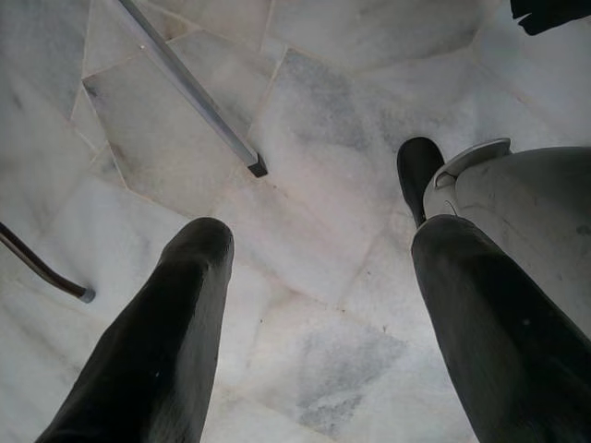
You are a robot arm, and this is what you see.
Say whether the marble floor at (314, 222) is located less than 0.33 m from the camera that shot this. no
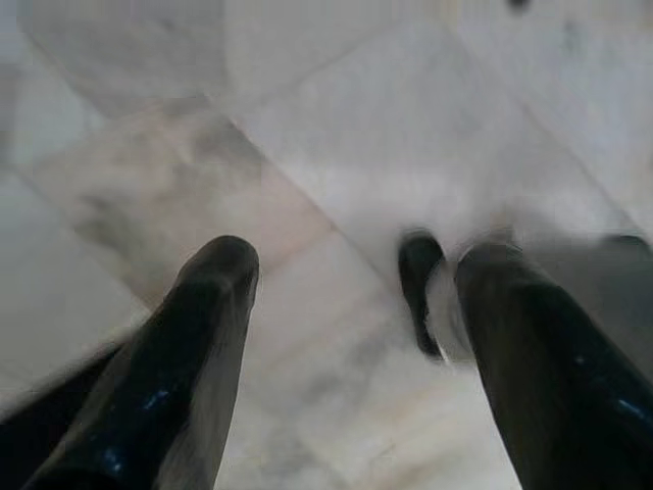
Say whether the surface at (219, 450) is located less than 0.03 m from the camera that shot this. no
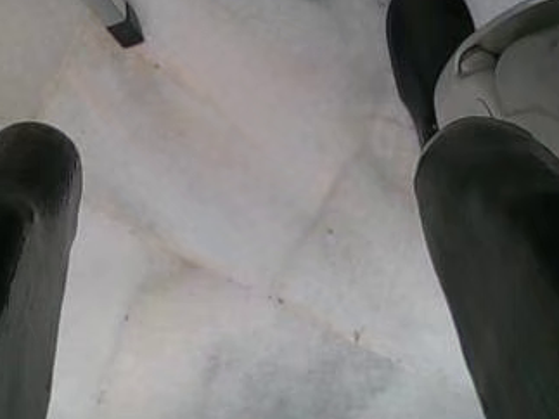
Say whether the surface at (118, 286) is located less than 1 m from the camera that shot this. yes
